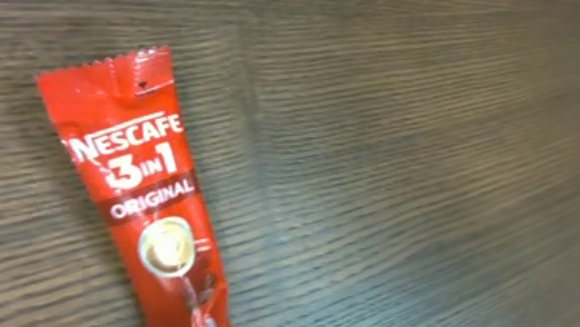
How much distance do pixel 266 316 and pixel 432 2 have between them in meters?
0.16

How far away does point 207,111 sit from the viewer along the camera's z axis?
16.6cm

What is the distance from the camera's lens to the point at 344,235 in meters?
0.19

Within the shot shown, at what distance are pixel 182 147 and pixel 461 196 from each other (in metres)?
0.14

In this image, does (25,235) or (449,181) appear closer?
(25,235)

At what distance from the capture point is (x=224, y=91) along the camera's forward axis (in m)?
0.17

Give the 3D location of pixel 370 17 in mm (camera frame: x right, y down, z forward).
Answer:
(34, -59, 207)

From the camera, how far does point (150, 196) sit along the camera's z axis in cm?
13.8

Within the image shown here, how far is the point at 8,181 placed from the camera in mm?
136

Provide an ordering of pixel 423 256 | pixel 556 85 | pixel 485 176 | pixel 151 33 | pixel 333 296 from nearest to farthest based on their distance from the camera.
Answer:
pixel 151 33, pixel 333 296, pixel 423 256, pixel 485 176, pixel 556 85

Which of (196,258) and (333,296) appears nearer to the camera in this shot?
(196,258)

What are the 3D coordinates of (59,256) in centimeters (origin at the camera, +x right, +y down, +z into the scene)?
(-6.3, 2.6, 14.0)

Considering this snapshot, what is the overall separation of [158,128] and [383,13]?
0.381 ft

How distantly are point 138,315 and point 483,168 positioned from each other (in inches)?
6.71

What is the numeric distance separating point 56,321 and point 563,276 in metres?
0.26

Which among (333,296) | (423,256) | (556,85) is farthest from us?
(556,85)

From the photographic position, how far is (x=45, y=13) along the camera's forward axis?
0.14 m

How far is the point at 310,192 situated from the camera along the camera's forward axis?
0.605 feet

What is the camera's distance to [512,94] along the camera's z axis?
25.5 centimetres

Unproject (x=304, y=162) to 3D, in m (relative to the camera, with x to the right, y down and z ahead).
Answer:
(0.006, 0.000, 0.184)

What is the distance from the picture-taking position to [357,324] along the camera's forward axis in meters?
0.19

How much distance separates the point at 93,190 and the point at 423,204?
0.14m
